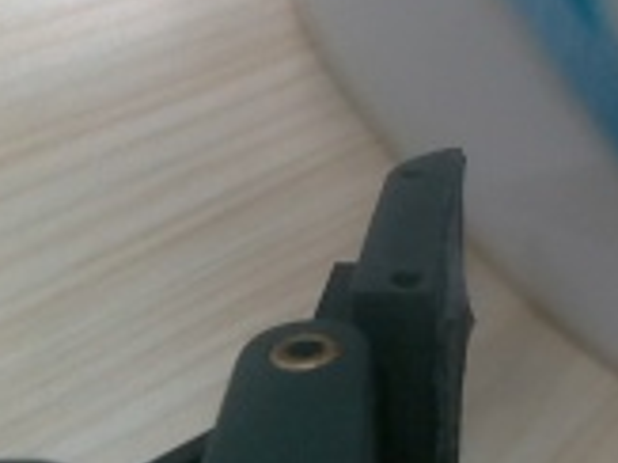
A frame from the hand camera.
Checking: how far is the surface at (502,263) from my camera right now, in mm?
160 mm.

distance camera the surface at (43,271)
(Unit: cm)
15.1 cm.

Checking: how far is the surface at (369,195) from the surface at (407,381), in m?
0.091 m.

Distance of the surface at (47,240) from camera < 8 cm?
No.

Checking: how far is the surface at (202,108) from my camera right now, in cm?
17.2 cm.

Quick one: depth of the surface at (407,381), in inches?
3.0 in.

